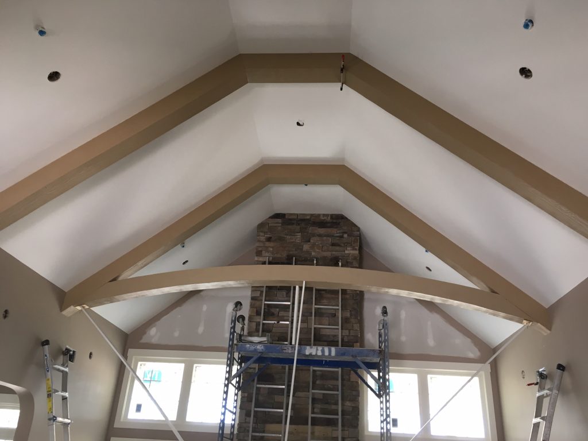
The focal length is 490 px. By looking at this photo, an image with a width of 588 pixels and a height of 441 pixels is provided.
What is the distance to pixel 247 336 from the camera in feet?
19.3

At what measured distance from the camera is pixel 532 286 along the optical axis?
4.88 metres

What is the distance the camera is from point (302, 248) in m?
7.12

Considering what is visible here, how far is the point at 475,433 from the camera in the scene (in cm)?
613

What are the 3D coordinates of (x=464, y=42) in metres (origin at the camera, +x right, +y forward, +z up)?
(1.19, 3.38, 1.24)

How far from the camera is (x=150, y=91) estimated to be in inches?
159

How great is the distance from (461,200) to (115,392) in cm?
513

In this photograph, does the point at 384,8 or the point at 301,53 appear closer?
the point at 384,8

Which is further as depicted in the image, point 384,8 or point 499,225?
point 499,225

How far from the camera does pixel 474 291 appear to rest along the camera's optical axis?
4.80 metres

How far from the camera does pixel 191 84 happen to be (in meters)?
4.25

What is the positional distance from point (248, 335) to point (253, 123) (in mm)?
2840

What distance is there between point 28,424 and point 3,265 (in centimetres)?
163

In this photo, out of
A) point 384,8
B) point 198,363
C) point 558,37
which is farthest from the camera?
point 198,363

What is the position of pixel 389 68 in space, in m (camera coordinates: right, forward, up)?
(0.81, 4.14, 1.30)

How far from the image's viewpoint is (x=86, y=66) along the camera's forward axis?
3.47m

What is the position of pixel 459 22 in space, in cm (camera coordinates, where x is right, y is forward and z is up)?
(112, 329, 134)

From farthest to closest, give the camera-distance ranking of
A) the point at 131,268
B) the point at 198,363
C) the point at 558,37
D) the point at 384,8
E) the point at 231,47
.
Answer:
1. the point at 198,363
2. the point at 131,268
3. the point at 231,47
4. the point at 384,8
5. the point at 558,37

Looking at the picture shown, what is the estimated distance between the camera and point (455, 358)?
6.51 m

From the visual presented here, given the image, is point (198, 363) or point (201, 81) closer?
point (201, 81)

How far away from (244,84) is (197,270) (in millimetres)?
1913

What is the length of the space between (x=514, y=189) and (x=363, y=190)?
2111mm

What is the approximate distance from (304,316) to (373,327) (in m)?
0.98
